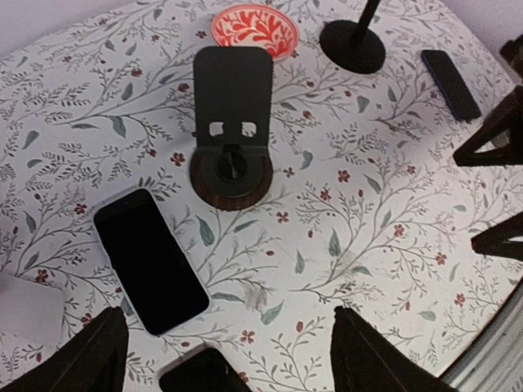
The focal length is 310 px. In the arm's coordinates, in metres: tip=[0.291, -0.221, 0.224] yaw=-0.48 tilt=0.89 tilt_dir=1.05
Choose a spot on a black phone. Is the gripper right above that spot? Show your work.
Black phone: pixel (206, 373)
Going straight down, the gripper lands at: (217, 312)
Offset right in the picture ≈ -0.011 m
Offset up in the picture ≈ -0.062 m
Picture right, in the arm's axes = (cos(yaw), sin(yaw)) = (cos(-0.48), sin(-0.48)) = (0.887, -0.462)
Picture up, in the arm's axes = (-sin(yaw), cos(yaw)) = (0.462, 0.887)
Move = offset right × picture right + offset up × picture up = -0.011 × (0.887, -0.462) + (-0.062) × (0.462, 0.887) = (-0.038, -0.050) m
Target = tip + move = (0.291, -0.221) + (-0.038, -0.050) = (0.253, -0.271) m
Length of the move = √((-0.038)² + (-0.050)²) = 0.063 m
Lined up (within 0.02 m)? 0.063 ≥ 0.02, so no
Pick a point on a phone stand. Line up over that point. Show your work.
Phone stand: pixel (231, 168)
Going straight down, the gripper lands at: (217, 312)
Offset right in the picture ≈ 0.014 m
Offset up in the picture ≈ 0.154 m
Picture right, in the arm's axes = (cos(yaw), sin(yaw)) = (cos(-0.48), sin(-0.48)) = (0.887, -0.462)
Picture up, in the arm's axes = (-sin(yaw), cos(yaw)) = (0.462, 0.887)
Move = offset right × picture right + offset up × picture up = 0.014 × (0.887, -0.462) + 0.154 × (0.462, 0.887) = (0.084, 0.130) m
Target = tip + move = (0.291, -0.221) + (0.084, 0.130) = (0.375, -0.091) m
Length of the move = √(0.084² + 0.130²) = 0.155 m
Lined up before the move (within 0.02 m)? 0.155 ≥ 0.02, so no
